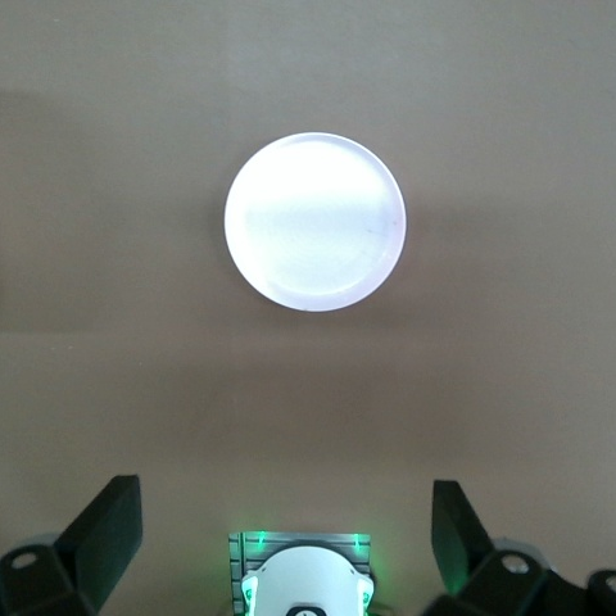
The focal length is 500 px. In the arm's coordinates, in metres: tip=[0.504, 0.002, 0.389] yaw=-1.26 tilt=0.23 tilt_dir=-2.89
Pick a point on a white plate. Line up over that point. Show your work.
White plate: at (313, 214)
Where the gripper would land: (314, 242)
Offset right in the picture: about -0.001 m
Offset up in the picture: about 0.029 m
Picture right, in the arm's axes = (cos(yaw), sin(yaw)) = (cos(-1.26), sin(-1.26)) = (0.306, -0.952)
Picture up, in the arm's axes = (-sin(yaw), cos(yaw)) = (0.952, 0.306)
Move = offset right * picture right + offset up * picture up = -0.001 * (0.306, -0.952) + 0.029 * (0.952, 0.306) = (0.027, 0.010) m
Target = tip + move = (0.504, 0.002) + (0.027, 0.010) = (0.531, 0.012) m
Distance to move = sqrt(0.027^2 + 0.010^2) = 0.029 m
Lined up before moving (within 0.02 m)? 0.029 >= 0.02, so no
